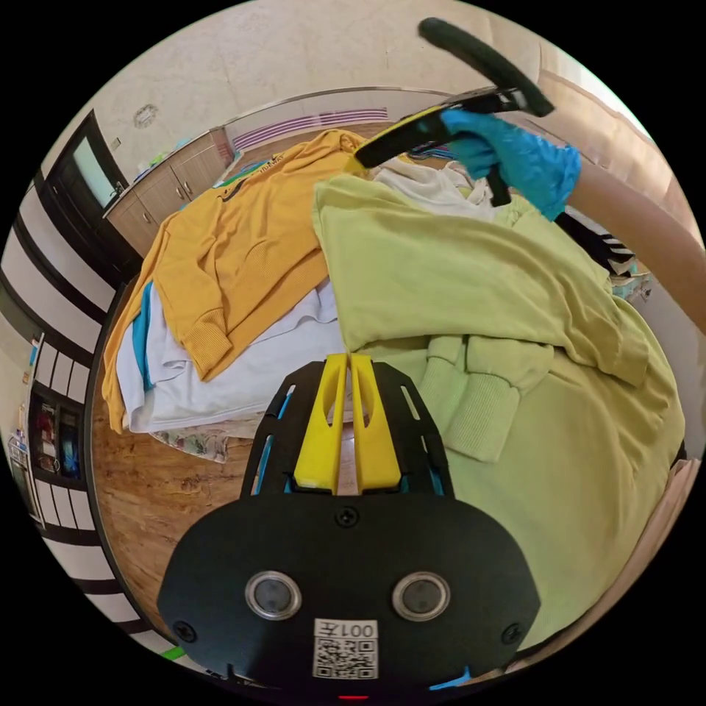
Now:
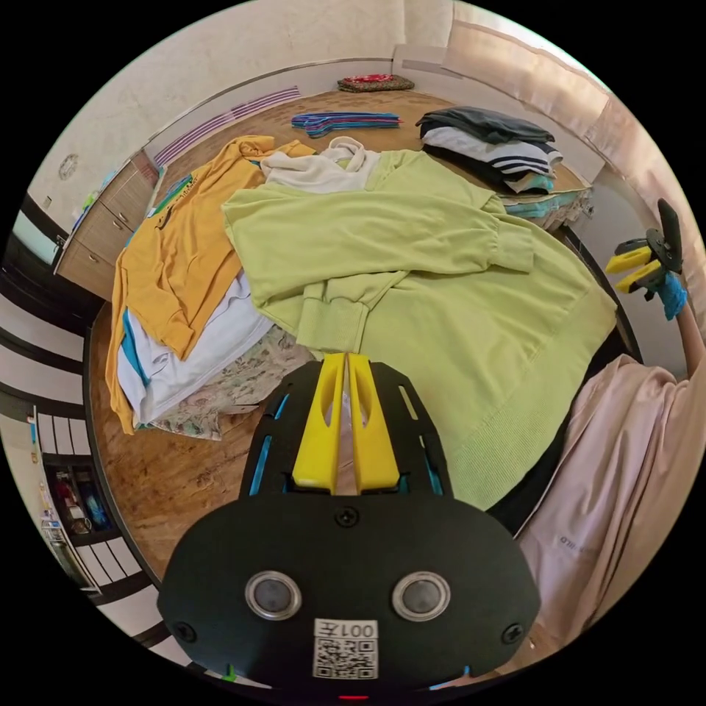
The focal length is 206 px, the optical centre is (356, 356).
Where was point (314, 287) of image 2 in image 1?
[448, 342]
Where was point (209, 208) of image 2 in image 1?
[292, 189]
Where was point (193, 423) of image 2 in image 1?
[197, 440]
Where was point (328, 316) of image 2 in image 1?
[468, 397]
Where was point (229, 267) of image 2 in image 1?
[307, 270]
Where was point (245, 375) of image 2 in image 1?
hidden
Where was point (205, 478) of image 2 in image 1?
[192, 484]
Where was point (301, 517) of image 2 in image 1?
on the gripper
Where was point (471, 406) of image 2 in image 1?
out of view
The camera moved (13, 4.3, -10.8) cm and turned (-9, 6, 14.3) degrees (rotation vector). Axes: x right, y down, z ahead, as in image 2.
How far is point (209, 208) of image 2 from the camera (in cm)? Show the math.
Same point in image 1: (292, 189)
Lens distortion: too large to triangulate
Depth ~ 35.9 cm
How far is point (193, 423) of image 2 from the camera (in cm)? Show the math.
Same point in image 1: (197, 440)
Lens distortion: too large to triangulate
Depth ~ 53.3 cm
